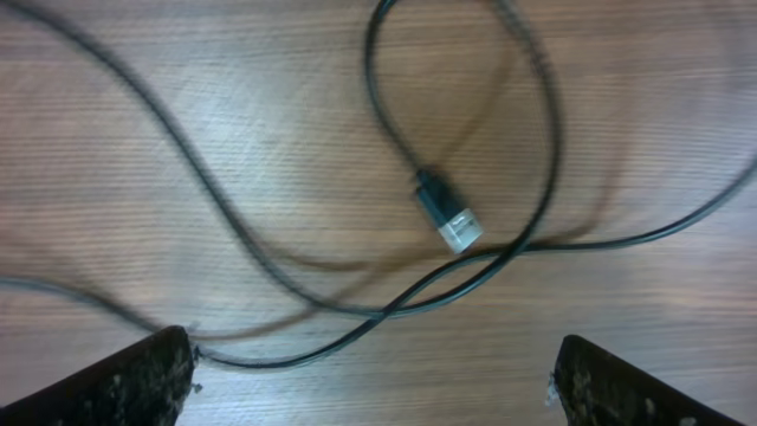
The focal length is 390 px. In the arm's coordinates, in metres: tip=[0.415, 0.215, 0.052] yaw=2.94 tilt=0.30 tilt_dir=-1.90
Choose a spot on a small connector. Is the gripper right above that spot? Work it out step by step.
Small connector: pixel (453, 219)
Going straight down, the gripper lands at: (370, 272)
Offset right in the picture ≈ 0.032 m
Offset up in the picture ≈ 0.023 m
Picture right, in the arm's axes = (cos(yaw), sin(yaw)) = (cos(2.94), sin(2.94)) = (-0.980, 0.200)
Picture up, in the arm's axes = (-sin(yaw), cos(yaw)) = (-0.200, -0.980)
Move = offset right * picture right + offset up * picture up = 0.032 * (-0.980, 0.200) + 0.023 * (-0.200, -0.980) = (-0.036, -0.016) m
Target = tip + move = (0.415, 0.215) + (-0.036, -0.016) = (0.379, 0.199) m
Length of the move = sqrt((-0.036)^2 + (-0.016)^2) = 0.039 m
Lined up (within 0.02 m)? 0.039 >= 0.02, so no
